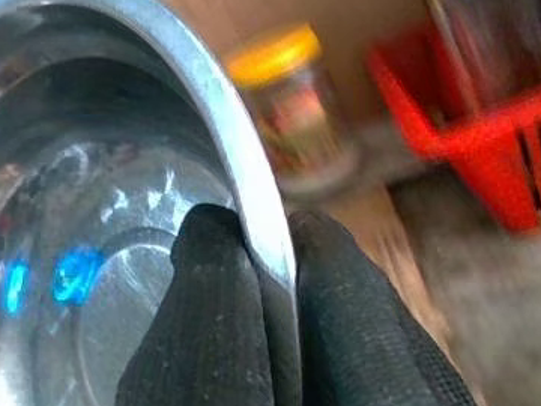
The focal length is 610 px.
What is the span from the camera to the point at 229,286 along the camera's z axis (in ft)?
0.231

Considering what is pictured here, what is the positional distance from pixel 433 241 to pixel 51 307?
0.276 meters

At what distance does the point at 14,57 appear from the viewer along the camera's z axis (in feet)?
0.466

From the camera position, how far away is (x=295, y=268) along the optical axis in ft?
0.256

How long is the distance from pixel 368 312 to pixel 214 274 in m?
0.018

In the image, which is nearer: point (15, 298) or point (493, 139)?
point (15, 298)

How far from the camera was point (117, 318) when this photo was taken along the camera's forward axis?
15.6 centimetres

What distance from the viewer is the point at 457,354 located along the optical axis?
0.300 meters

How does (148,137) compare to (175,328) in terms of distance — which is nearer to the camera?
(175,328)

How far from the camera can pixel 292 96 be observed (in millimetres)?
423

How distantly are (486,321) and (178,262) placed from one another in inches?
10.50

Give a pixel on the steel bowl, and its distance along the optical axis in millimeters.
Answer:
(30, 307), 171 millimeters

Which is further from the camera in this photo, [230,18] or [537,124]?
[230,18]

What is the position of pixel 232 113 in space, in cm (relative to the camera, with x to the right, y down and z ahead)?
(-0.5, -1.2, 8.4)

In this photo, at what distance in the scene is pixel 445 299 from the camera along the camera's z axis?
337 mm

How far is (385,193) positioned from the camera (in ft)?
1.523

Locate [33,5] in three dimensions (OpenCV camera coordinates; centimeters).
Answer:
(-4.8, -4.0, 11.9)

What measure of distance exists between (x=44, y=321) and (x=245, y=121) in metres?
0.114
